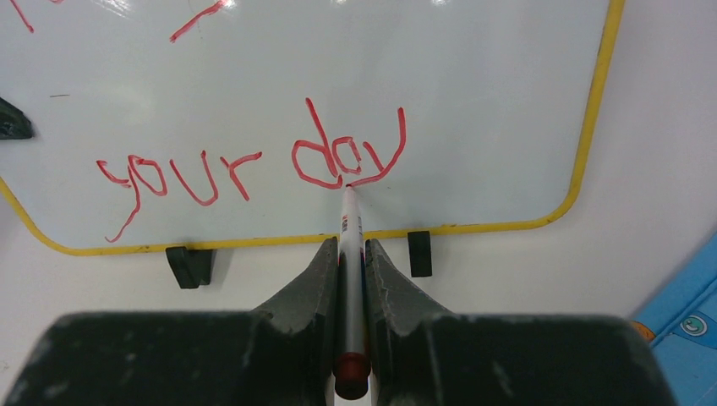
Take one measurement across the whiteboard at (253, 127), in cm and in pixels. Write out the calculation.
Physical span ≈ 31.9 cm
Edges: (34, 127), (592, 127)
Span in pixels = 592 - 34 = 558 px
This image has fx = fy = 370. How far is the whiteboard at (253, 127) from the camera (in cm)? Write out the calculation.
Depth = focal length · physical span / span in pixels = 370 · 31.9 / 558 = 21.2 cm
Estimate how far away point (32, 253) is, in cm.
29.0
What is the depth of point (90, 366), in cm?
3.1
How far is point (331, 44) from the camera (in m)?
0.181
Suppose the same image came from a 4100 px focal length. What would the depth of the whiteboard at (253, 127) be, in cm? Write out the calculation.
Depth = focal length · physical span / span in pixels = 4100 · 31.9 / 558 = 234.4 cm
